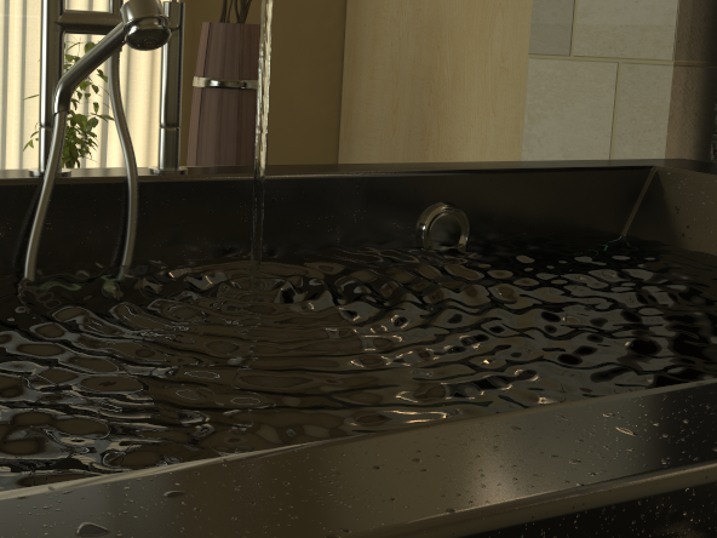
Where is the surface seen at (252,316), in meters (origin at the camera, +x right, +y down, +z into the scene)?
(-0.11, 0.05, 1.14)

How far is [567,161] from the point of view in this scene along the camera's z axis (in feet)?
6.08

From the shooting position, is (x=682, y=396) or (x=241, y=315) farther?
(x=241, y=315)

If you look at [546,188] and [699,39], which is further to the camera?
[699,39]

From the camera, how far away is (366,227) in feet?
5.14

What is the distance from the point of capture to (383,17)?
3.82 metres

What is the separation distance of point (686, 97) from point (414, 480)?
2103 millimetres

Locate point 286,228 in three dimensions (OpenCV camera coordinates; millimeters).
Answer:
(-101, -57, 1494)

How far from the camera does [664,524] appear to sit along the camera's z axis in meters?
0.50

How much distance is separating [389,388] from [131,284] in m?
0.43

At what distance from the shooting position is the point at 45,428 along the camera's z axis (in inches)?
31.5

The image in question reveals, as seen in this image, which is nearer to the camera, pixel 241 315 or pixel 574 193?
pixel 241 315

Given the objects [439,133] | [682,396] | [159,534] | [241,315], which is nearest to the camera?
[159,534]

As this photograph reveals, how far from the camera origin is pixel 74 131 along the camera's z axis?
113 inches

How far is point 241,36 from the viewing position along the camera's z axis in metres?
2.96

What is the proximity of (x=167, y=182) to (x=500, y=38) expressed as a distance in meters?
2.12

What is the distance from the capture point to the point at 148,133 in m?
3.66

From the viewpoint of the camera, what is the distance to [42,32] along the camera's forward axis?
4.23 ft

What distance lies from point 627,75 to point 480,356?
5.16 feet

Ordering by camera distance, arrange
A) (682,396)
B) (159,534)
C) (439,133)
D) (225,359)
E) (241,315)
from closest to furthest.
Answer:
(159,534) → (682,396) → (225,359) → (241,315) → (439,133)

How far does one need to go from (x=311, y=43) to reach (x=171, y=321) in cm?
299

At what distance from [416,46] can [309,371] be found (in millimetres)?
2834

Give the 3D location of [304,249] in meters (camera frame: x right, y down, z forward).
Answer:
(-0.08, -0.03, 1.52)
